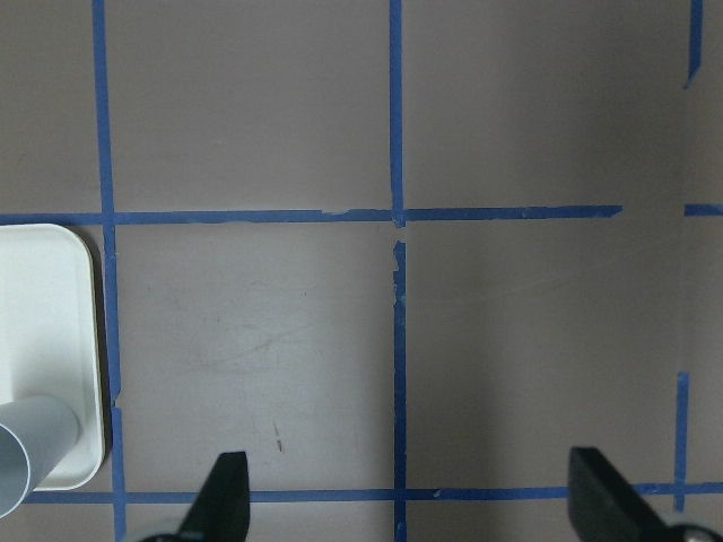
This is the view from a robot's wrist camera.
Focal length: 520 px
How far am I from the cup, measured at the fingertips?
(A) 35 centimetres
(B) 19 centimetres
A
